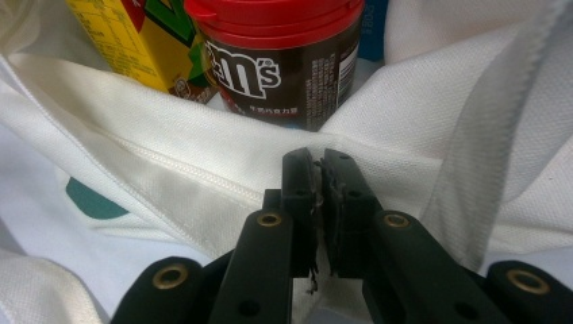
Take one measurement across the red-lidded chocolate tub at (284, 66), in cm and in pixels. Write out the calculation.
Actual size: about 5.7 cm
Opposite edges: (210, 65), (354, 65)
Size in pixels = 354 - 210 = 144 px
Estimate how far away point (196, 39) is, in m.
0.142
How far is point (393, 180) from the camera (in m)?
0.106
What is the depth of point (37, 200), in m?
0.138
